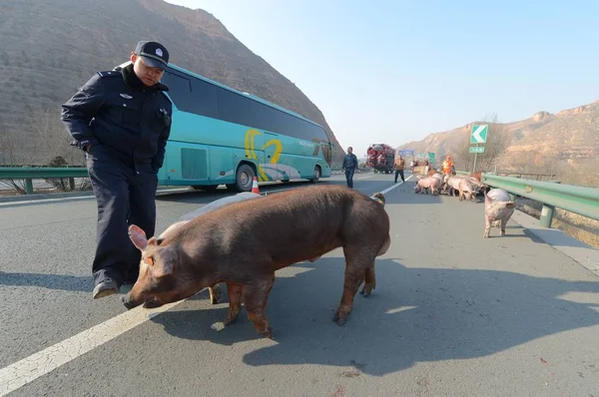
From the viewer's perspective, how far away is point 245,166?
11.3 meters

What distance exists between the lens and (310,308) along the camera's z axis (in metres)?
2.58

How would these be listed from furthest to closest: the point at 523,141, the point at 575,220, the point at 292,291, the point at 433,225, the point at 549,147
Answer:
1. the point at 523,141
2. the point at 549,147
3. the point at 575,220
4. the point at 433,225
5. the point at 292,291

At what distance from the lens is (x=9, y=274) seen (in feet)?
10.0

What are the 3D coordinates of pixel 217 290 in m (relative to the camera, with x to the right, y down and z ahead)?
(-0.80, 0.90, 2.67)

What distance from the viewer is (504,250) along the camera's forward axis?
4.29m

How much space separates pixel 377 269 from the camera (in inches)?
140

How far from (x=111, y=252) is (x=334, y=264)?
252 cm

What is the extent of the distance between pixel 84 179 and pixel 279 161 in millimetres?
8519

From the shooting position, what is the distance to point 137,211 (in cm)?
278

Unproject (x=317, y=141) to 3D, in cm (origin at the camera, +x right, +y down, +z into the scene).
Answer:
(119, -371, 1781)

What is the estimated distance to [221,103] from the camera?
33.1ft

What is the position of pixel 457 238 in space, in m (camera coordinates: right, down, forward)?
(2.87, 0.73, 4.99)

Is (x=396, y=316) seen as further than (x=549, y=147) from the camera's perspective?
No

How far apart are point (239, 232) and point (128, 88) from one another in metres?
1.80

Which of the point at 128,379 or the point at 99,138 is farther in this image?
the point at 99,138

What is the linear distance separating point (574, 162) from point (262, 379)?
2191 inches

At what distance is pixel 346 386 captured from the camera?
1657mm

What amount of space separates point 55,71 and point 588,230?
50743 mm

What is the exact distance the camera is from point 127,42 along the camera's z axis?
49031 mm

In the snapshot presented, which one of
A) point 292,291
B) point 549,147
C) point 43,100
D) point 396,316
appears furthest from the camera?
point 549,147

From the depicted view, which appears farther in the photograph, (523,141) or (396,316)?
(523,141)

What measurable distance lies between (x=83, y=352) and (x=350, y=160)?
489 inches
